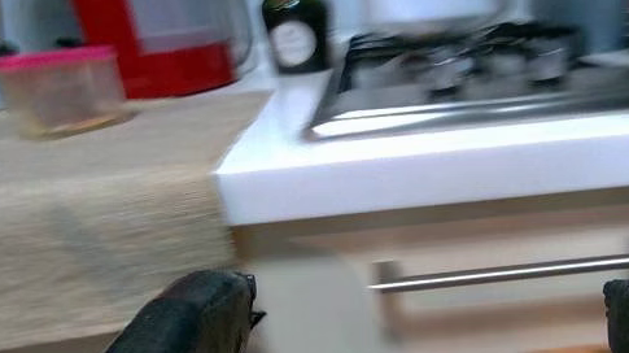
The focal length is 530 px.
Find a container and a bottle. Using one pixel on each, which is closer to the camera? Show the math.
Container: at (65, 91), depth ~ 44.9 cm
Bottle: at (296, 13), depth ~ 69.6 cm
Depths: 44.9 < 69.6
Answer: container
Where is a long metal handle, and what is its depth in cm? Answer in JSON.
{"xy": [391, 282], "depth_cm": 33.9}
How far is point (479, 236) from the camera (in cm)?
33.9
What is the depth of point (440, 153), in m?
0.31
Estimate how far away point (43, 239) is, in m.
0.31
